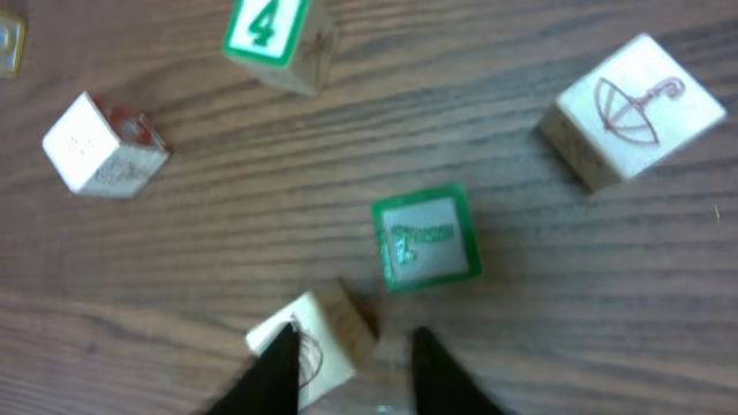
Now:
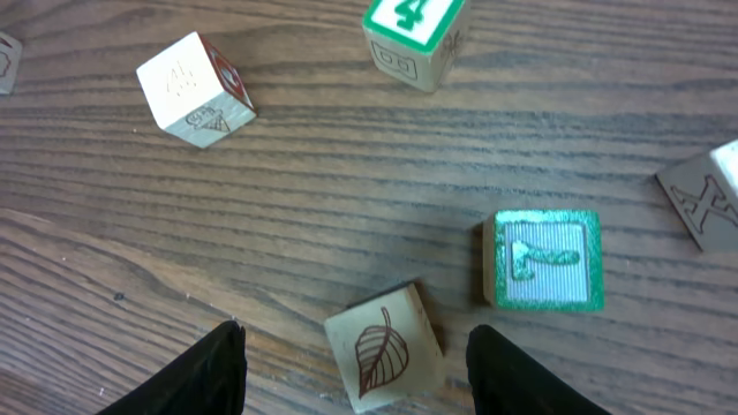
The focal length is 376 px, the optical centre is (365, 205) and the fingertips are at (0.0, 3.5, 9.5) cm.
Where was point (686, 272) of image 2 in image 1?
[581, 214]
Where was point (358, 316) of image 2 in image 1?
[273, 324]
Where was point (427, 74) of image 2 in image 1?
[300, 81]
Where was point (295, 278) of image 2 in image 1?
[236, 298]
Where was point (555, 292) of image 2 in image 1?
[438, 266]
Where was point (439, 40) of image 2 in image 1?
[294, 50]
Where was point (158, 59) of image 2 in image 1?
[57, 128]
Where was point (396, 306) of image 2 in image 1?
[303, 309]
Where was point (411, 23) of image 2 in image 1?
[265, 40]
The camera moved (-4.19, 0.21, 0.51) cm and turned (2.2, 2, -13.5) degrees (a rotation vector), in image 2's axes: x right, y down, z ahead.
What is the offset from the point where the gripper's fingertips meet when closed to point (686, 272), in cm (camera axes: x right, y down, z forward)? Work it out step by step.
Match in image 1: (581, 214)
Lens distortion: small
Corrected for the turn = (581, 214) rotated by (-2.2, -2, 13.5) degrees = (555, 276)
Parallax in x = 555 - 686 = -131 px
Pixels from centre = 555 - 365 = 190 px
Depth = (focal length × move right - pixels from centre × move ahead) / parallax = (376 × (-4.19) - 190 × 0.51) / (-131) = (-1575.44 - 96.9) / (-131) = -1672.34 / (-131) = 12.8 cm
Right of the camera ≈ 11.1 cm
Down from the camera ≈ 2.3 cm
Offset = (right, down, depth) - fingertips = (11.1, 2.3, 12.8) - (0.0, 3.5, 9.5) = (11.1, -1.2, 3.3) cm
Between the fingers? no
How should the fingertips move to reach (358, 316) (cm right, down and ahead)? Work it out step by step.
Match in image 1: (273, 324)
Lens distortion: small
Corrected for the turn = (273, 324) rotated by (-2.2, -2, 13.5) degrees = (230, 314)
Parallax in x = 230 - 358 = -128 px
Pixels from centre = 230 - 365 = -135 px
Depth = (focal length × move right - pixels from centre × move ahead) / parallax = (376 × (-4.19) - (-135) × 0.51) / (-128) = (-1575.44 - (-68.85)) / (-128) = -1506.59 / (-128) = 11.8 cm
Right of the camera = (x - centre x) × depth / focal length = (358 - 365) × 11.8 / 376 = -0.2 cm
Down from the camera = (y - centre y) × depth / focal length = (316 - 205) × 11.8 / 376 = 3.5 cm
Offset = (right, down, depth) - fingertips = (-0.2, 3.5, 11.8) - (0.0, 3.5, 9.5) = (-0.2, 0.0, 2.3) cm
Between the fingers? no
